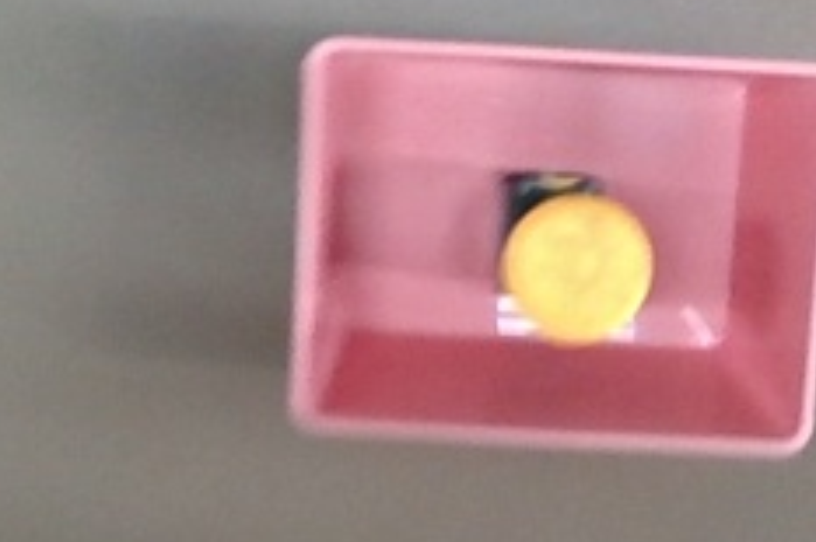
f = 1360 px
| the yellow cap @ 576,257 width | 3.8 cm |
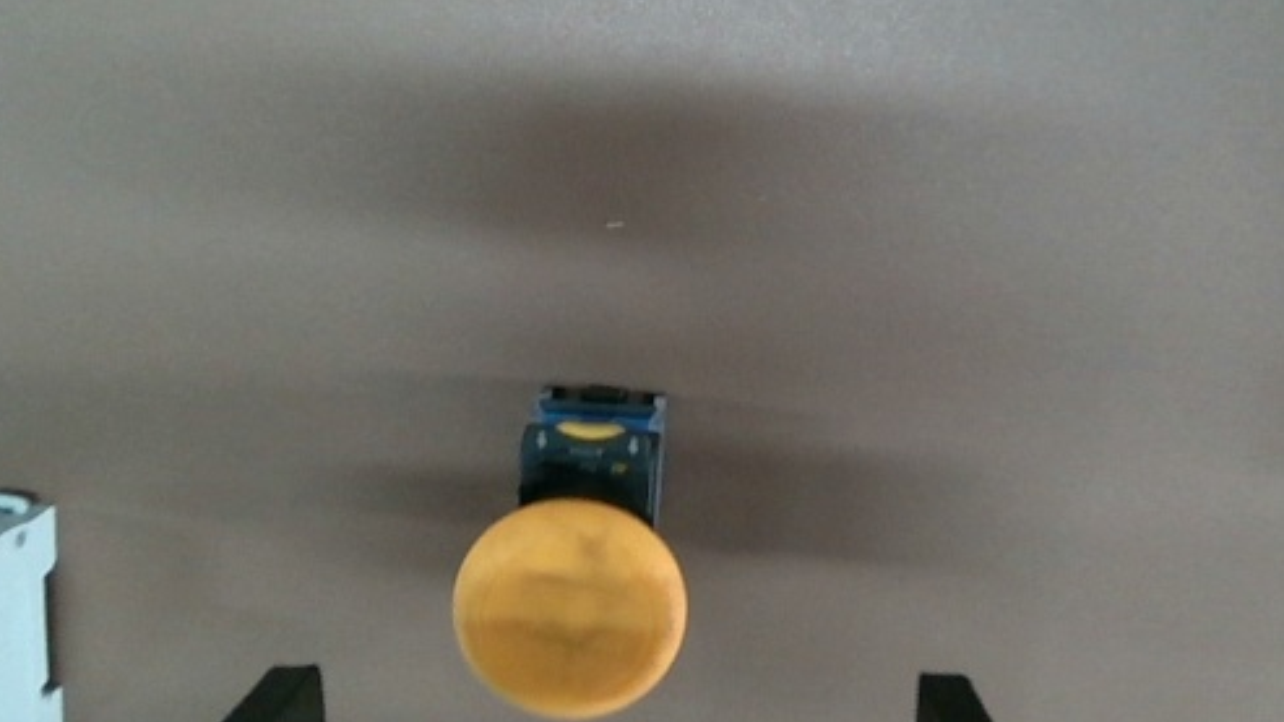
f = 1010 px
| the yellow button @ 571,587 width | 3.8 cm |
